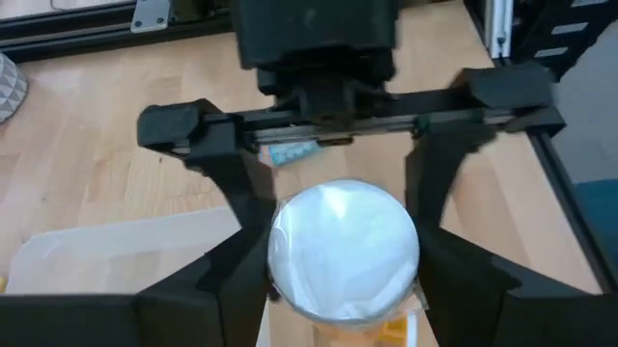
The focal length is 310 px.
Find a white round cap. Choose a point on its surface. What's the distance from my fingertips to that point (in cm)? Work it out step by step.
Where the fingertips would meet: pixel (340, 230), depth ~ 11.0 cm
White round cap: pixel (344, 240), depth ~ 9.0 cm
Forward = object depth - fingertip depth = 9.0 - 11.0 = -2.0 cm
Right of the fingertips ~ -0.1 cm
Down from the fingertips ~ -0.1 cm
Total distance = sqrt(forward**2 + right**2 + down**2) = sqrt((-2.0)**2 + (-0.1)**2 + (-0.1)**2) = 2.0 cm
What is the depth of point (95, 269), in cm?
29.4
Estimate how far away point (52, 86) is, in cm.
41.0
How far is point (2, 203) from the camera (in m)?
0.34
